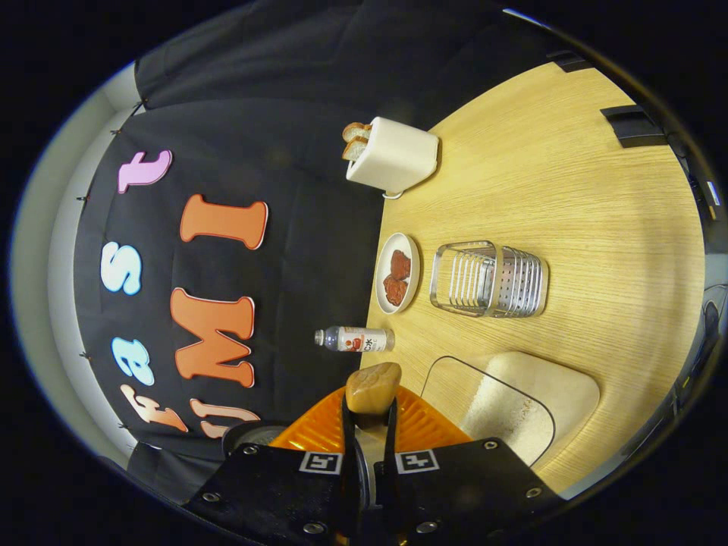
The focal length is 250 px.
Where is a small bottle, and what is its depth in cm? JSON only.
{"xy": [342, 338], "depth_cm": 52.3}
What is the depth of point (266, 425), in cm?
38.5
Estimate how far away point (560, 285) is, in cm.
19.4
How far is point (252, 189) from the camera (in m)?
0.66
